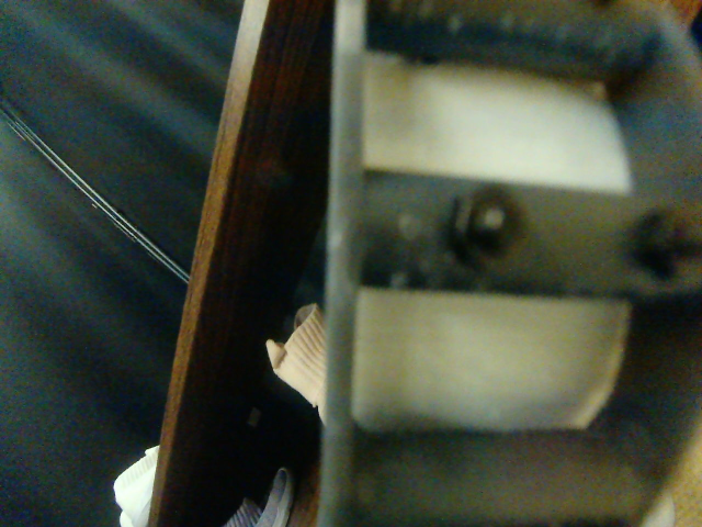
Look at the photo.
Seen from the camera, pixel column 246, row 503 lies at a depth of 10.9 inches.
